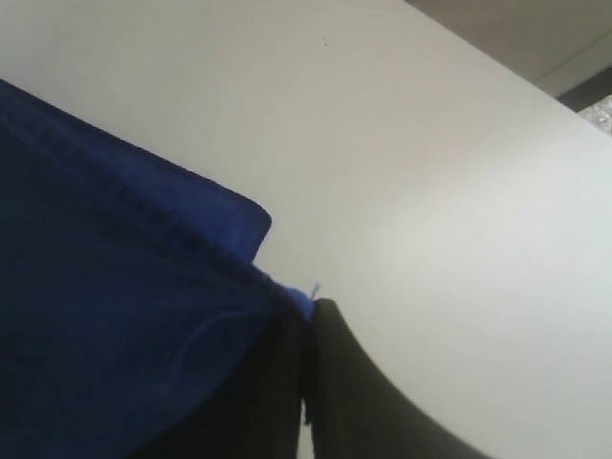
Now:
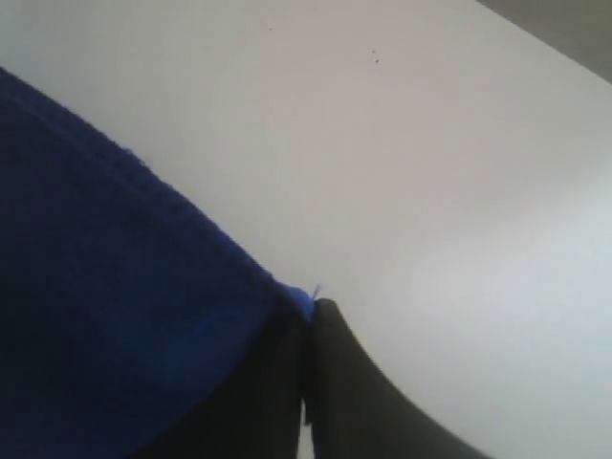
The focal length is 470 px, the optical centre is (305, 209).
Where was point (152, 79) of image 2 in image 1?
[170, 62]
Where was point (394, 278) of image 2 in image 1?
[327, 190]
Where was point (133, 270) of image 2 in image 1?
[169, 180]
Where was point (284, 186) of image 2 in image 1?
[257, 132]
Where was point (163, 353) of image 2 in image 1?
[189, 227]
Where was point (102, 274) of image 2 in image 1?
[151, 183]
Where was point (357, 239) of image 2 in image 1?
[304, 166]
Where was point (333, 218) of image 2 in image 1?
[289, 153]
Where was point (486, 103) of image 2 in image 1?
[395, 76]
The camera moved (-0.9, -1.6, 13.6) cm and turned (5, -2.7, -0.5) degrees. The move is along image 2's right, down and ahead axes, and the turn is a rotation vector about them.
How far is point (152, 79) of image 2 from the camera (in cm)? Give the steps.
Same point in image 1: (170, 62)
Lens distortion: small
Corrected for the turn = (170, 62) rotated by (-5, 2.7, 0.5) degrees = (198, 106)
Shift in x = 198 − 152 = 46 px
Pixels from centre = 198 − 305 = -107 px
Depth = (focal length × move right − pixels from centre × move ahead) / shift = (470 × (-0.9) − (-107) × 13.6) / 46 = (-423 − (-1455.2)) / 46 = 1032.2 / 46 = 22.4 cm
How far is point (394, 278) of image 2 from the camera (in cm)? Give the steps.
Same point in image 1: (327, 190)
Lens distortion: small
Corrected for the turn = (327, 190) rotated by (-5, 2.7, 0.5) degrees = (349, 231)
Shift in y = 231 − 278 = -47 px
Pixels from centre = 231 − 209 = 22 px
Depth = (focal length × move down − pixels from centre × move ahead) / shift = (470 × (-1.6) − 22 × 13.6) / (-47) = (-752 − 299.2) / (-47) = -1051.2 / (-47) = 22.4 cm
